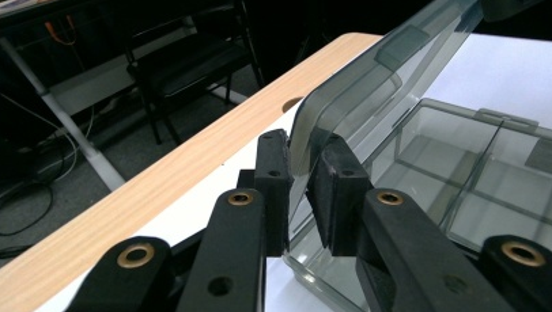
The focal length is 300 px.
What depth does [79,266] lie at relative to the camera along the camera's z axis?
276mm

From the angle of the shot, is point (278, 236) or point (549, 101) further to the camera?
point (549, 101)

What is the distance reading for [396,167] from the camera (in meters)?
0.264

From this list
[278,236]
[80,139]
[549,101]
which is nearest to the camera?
[278,236]

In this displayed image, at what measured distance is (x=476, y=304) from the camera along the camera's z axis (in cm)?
4.6

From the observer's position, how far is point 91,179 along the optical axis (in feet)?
4.448

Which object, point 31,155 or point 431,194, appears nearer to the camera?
point 431,194

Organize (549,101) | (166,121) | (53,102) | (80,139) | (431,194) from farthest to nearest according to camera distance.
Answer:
(80,139) → (53,102) → (166,121) → (549,101) → (431,194)

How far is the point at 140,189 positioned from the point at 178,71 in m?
0.803

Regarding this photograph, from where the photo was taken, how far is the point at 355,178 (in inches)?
3.18

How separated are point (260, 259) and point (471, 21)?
0.215m

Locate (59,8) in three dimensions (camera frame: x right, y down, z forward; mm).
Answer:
(-535, -364, 726)

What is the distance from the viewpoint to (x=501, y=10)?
7.27 inches

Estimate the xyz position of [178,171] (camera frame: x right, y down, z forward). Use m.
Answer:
(-0.115, 0.018, 0.350)

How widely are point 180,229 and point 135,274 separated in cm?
21.7

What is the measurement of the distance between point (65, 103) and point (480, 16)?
1535mm

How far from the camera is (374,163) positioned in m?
0.248

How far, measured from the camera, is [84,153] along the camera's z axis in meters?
1.440

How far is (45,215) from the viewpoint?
48.80 inches

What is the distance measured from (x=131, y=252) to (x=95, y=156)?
5.298 feet

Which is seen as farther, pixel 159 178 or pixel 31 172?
pixel 31 172

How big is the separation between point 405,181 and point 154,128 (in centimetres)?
128.1

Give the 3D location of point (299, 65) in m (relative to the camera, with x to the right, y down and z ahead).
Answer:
(0.040, -0.152, 0.495)
